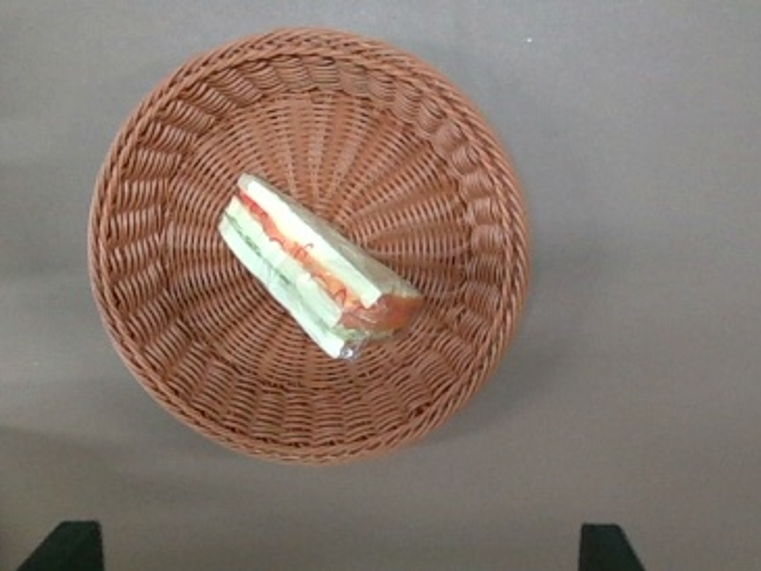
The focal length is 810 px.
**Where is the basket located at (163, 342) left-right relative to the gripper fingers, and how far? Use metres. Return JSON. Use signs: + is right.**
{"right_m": -0.158}

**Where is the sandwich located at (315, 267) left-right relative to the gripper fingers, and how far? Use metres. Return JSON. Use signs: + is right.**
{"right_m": -0.042}

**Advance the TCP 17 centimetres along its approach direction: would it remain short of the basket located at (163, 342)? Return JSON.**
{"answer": true}

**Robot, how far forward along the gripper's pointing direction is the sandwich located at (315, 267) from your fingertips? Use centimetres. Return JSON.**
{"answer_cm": 33.8}

